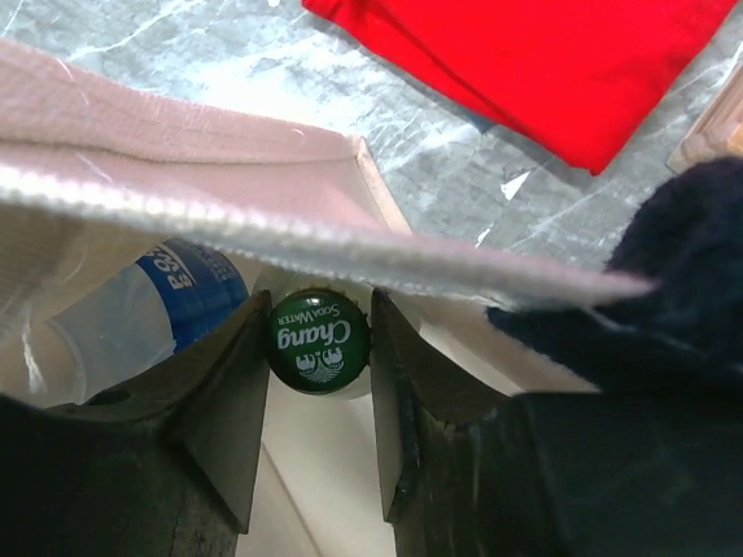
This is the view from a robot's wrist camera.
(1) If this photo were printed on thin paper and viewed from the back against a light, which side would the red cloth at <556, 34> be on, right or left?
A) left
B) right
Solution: A
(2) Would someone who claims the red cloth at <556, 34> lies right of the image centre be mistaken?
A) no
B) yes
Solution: A
